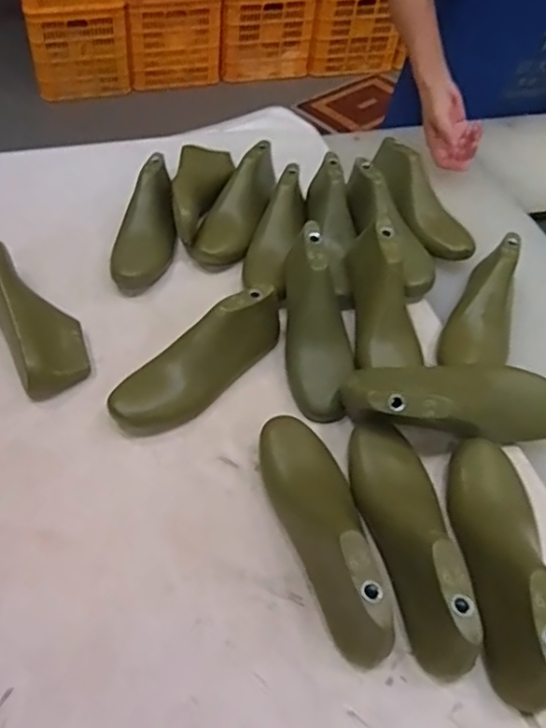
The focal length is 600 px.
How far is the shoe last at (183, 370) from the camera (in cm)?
68.6
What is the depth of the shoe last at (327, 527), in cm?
55.1
